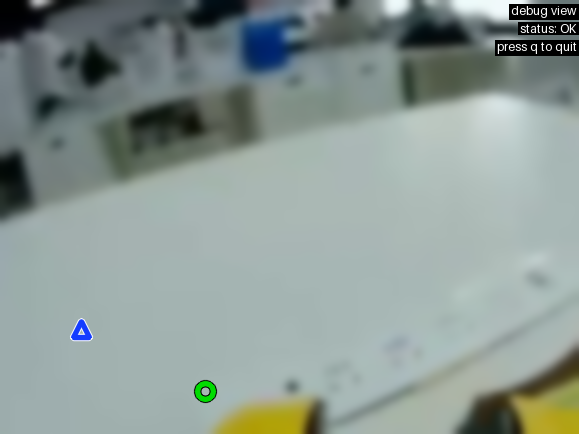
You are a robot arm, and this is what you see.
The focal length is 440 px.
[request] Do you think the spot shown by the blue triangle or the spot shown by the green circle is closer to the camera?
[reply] The spot shown by the green circle.
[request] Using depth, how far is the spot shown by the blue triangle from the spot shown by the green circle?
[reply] 0.5ft.
